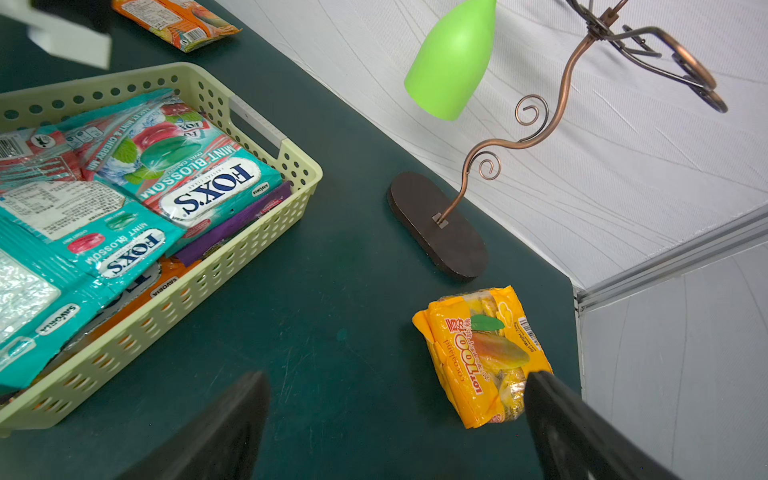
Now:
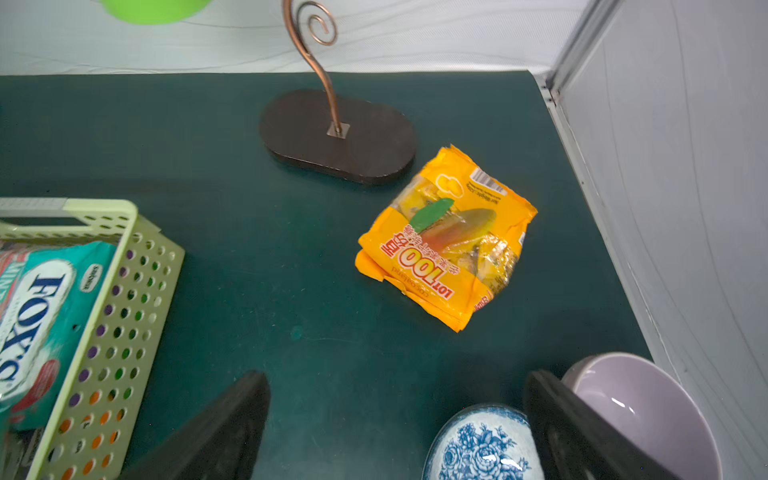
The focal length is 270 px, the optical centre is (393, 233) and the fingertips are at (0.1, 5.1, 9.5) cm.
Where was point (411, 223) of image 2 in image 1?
[470, 319]
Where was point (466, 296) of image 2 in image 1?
[489, 403]
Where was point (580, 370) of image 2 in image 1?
out of view
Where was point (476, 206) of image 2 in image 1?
[516, 342]
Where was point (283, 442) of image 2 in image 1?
[288, 414]
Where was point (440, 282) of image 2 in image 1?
[475, 377]
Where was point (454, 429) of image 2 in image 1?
out of view
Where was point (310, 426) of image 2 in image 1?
[313, 419]
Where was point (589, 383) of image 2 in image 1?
out of view
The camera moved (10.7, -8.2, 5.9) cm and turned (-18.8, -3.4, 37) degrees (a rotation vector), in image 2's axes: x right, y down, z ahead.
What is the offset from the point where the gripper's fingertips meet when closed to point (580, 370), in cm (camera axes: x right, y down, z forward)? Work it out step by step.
In image 1: out of view, so can't triangulate
Depth by eye: about 23.4 cm
Right of the camera: about 16.2 cm
Down from the camera: about 11.1 cm
From the fingertips = (right, down, depth) - fingertips = (16.2, 11.1, 23.4) - (0.1, 5.1, 9.5) = (16.1, 6.0, 13.9) cm
Would the fingertips close on that exact spot? no
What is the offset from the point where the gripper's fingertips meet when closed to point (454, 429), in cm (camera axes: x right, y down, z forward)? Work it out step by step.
In image 1: out of view, so can't triangulate
Depth by eye: about 22.9 cm
Right of the camera: about 5.2 cm
Down from the camera: about 15.5 cm
From the fingertips = (right, down, depth) - fingertips = (5.2, 15.5, 22.9) - (0.1, 5.1, 9.5) = (5.1, 10.4, 13.4) cm
Would the fingertips close on that exact spot? no
